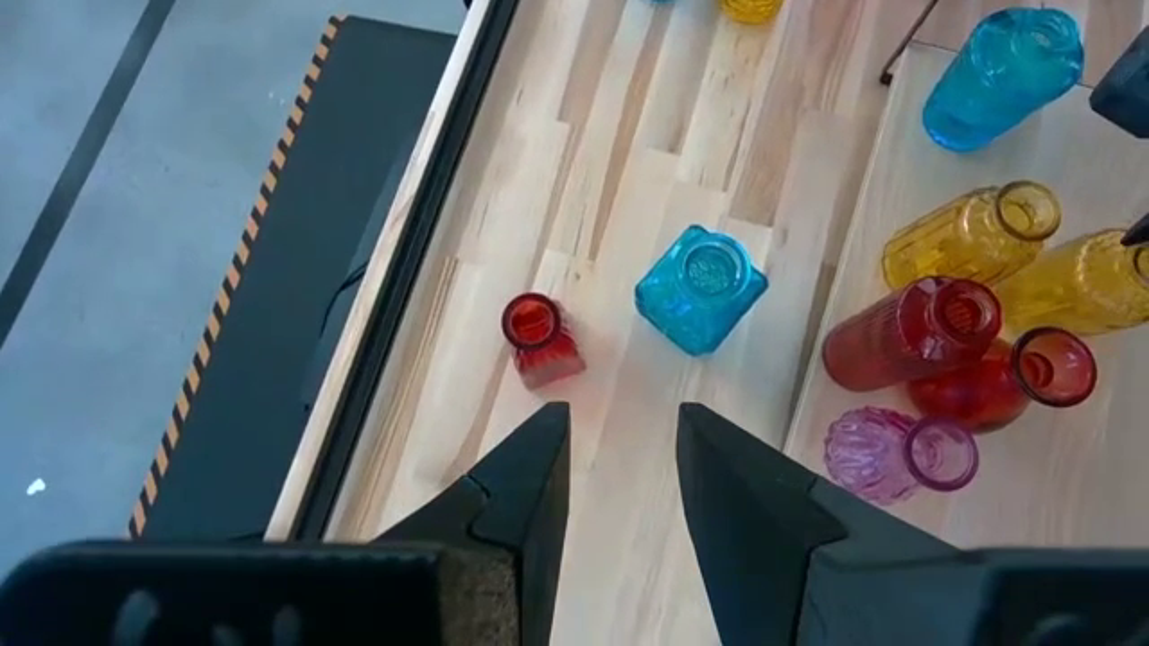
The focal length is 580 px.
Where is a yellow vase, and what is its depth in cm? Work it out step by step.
Location: (979, 235)
Endpoints: (887, 284), (1056, 200)
Apparent size = √((1056 - 887)² + (284 - 200)²) = 189 px
True size ≈ 11.1 cm
Distance from the camera = focal length × true size / apparent size = 580 × 11.1 / 189 = 34.1 cm
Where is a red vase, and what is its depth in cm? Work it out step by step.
Location: (1038, 370)
Endpoints: (920, 408), (1092, 355)
Apparent size = √((1092 - 920)² + (408 - 355)²) = 180 px
True size ≈ 10.1 cm
Distance from the camera = focal length × true size / apparent size = 580 × 10.1 / 180 = 32.5 cm
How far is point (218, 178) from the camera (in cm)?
147.8
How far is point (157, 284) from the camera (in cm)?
142.3
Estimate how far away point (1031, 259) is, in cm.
32.8
